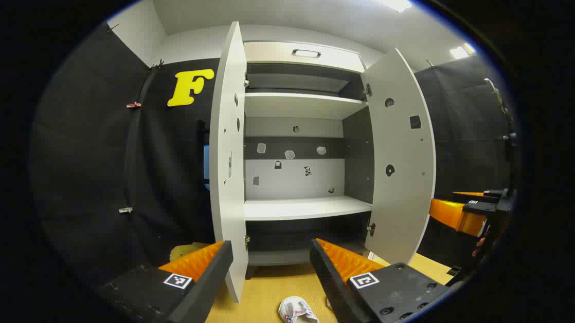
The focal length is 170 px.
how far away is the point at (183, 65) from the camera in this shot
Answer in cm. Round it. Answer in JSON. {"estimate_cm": 82}
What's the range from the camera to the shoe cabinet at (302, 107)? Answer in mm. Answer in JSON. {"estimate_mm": 684}
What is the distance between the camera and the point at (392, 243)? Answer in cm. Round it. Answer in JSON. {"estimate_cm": 38}
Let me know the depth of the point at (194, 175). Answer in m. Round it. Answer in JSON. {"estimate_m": 0.78}
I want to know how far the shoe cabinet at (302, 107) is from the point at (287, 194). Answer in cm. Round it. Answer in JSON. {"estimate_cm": 47}
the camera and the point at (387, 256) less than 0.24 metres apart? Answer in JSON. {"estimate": false}
